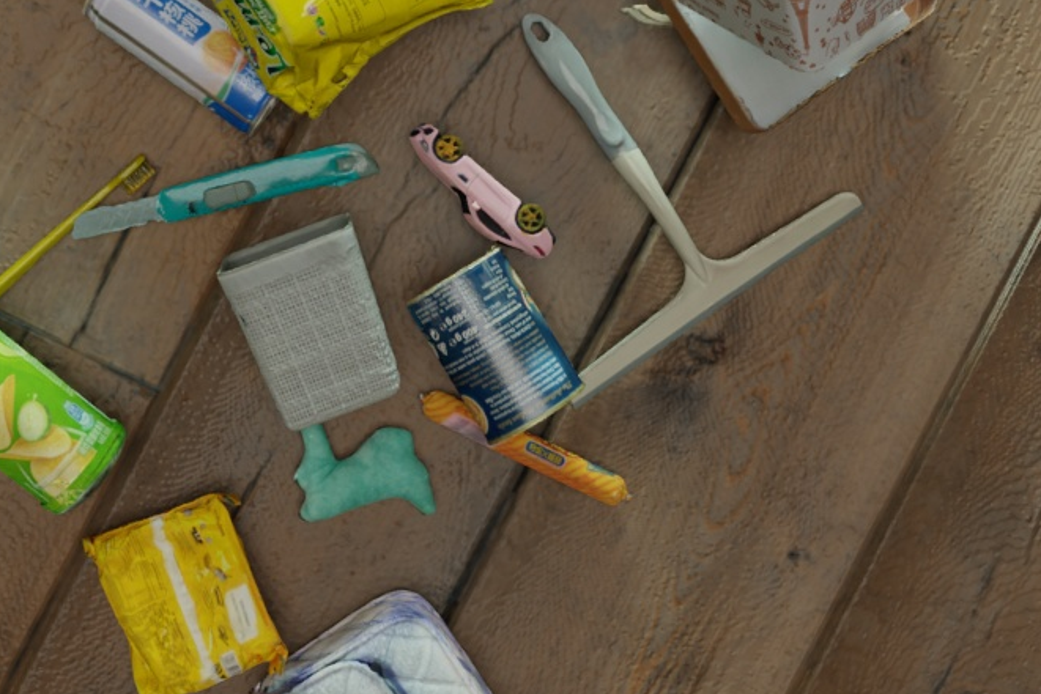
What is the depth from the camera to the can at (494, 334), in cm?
95.2
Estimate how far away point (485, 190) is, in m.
0.94
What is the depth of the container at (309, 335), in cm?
94.2
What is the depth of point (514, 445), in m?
0.98
